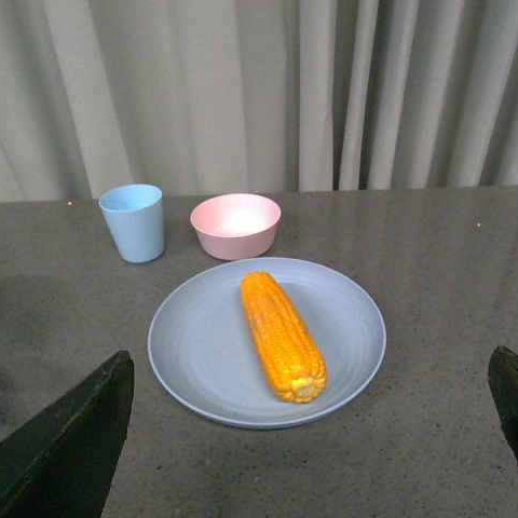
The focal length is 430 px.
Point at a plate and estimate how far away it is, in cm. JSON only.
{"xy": [203, 355], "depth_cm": 40.9}
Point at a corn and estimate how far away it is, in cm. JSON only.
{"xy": [291, 358], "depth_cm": 35.0}
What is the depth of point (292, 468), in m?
0.318
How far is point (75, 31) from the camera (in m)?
0.571
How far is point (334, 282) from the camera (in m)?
0.473
